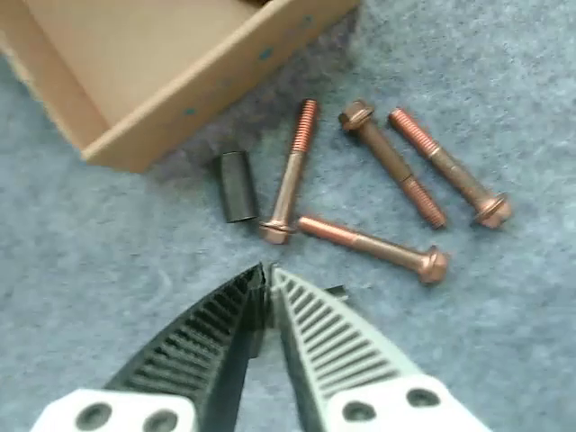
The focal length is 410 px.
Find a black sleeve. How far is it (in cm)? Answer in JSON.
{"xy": [235, 184], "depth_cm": 20.2}
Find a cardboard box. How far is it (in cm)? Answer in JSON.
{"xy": [181, 91], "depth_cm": 17.1}
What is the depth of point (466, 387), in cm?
20.2
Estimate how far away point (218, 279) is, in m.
0.22
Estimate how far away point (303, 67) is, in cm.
21.4
